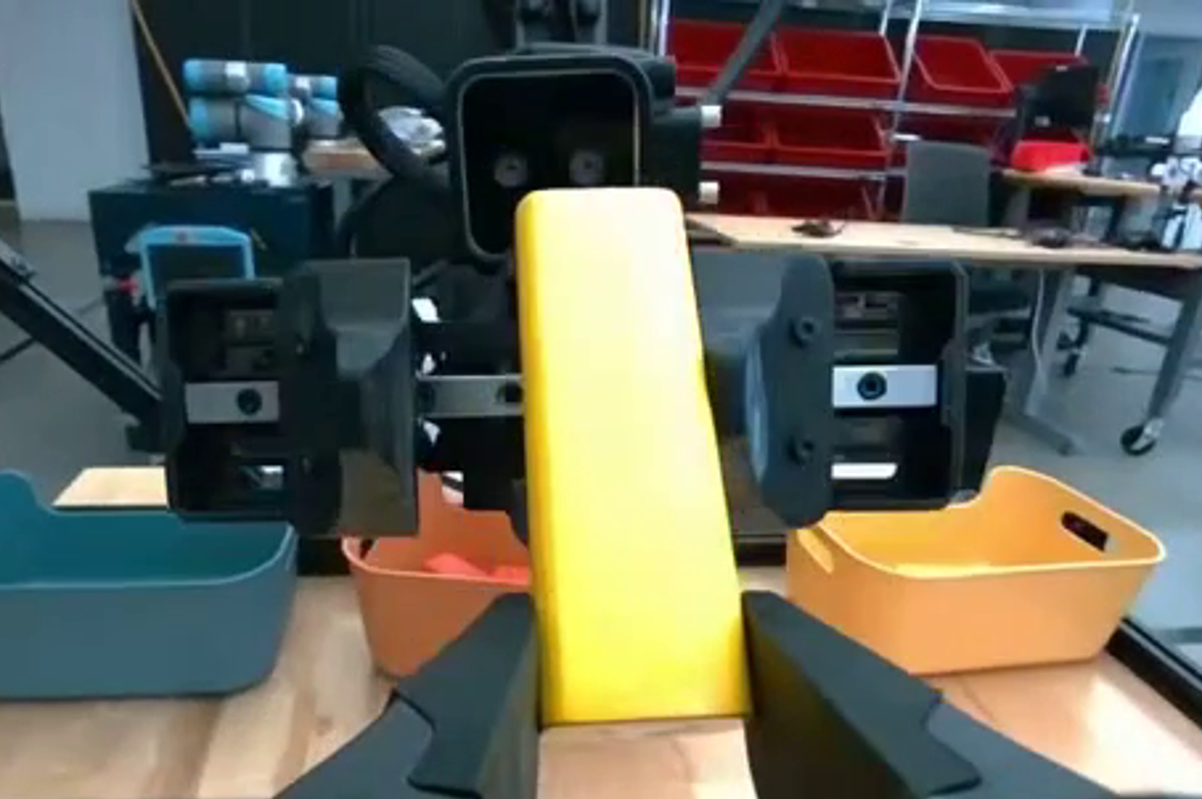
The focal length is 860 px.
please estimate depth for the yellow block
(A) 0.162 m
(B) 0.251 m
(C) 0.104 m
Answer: C
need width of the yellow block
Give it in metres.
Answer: 0.025 m
